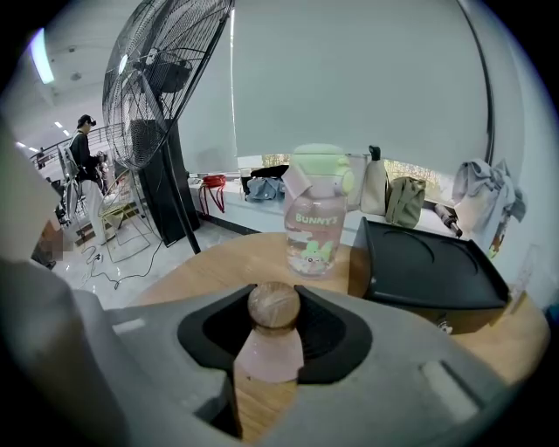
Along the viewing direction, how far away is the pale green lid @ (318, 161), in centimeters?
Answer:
11.9 centimeters
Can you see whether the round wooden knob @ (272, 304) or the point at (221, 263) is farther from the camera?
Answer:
the point at (221, 263)
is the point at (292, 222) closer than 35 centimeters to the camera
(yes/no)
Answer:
yes
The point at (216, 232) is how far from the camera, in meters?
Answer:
1.165 meters
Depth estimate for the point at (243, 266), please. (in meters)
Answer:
0.222 meters
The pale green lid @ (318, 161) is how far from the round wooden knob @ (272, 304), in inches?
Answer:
5.0 inches
